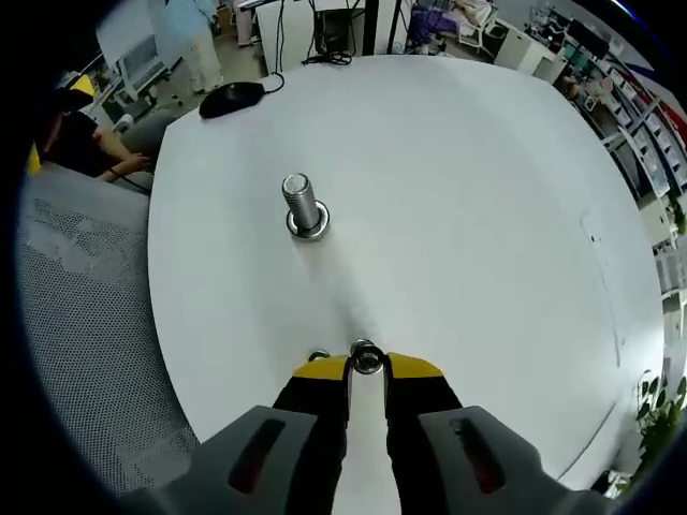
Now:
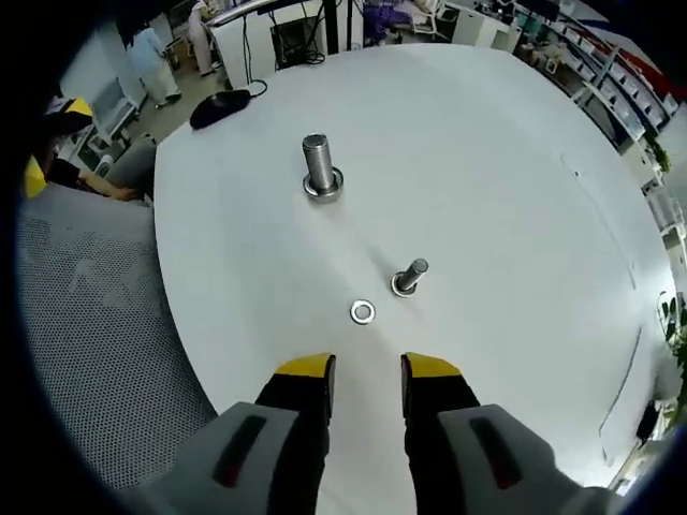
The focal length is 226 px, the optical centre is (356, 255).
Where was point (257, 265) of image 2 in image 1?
[233, 289]
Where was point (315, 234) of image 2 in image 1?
[291, 271]
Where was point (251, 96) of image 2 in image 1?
[265, 91]
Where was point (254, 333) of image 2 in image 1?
[223, 352]
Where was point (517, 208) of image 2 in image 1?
[514, 276]
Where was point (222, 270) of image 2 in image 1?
[202, 285]
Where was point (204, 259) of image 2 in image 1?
[187, 268]
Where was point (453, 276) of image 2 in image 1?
[421, 342]
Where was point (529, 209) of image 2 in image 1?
[527, 278]
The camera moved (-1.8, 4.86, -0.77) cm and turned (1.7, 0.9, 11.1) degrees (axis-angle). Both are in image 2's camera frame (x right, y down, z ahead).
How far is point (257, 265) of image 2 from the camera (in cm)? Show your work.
Match in image 1: (233, 289)
Lens distortion: too large to triangulate
Depth by eye: about 18.6 cm
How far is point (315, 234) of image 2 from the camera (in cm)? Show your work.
Match in image 1: (291, 271)
Lens distortion: small
Corrected for the turn = (291, 271) rotated by (-1.7, -0.9, -11.1) degrees = (292, 290)
Disparity in y = 290 - 234 = 56 px
Pixels from centre = 290 - 255 = 35 px
Depth = (focal length * move down - pixels from centre * move ahead) / disparity = (226 * 4.86 - 35 * (-0.77)) / 56 = (1098.36 - (-26.95)) / 56 = 1125.31 / 56 = 20.1 cm
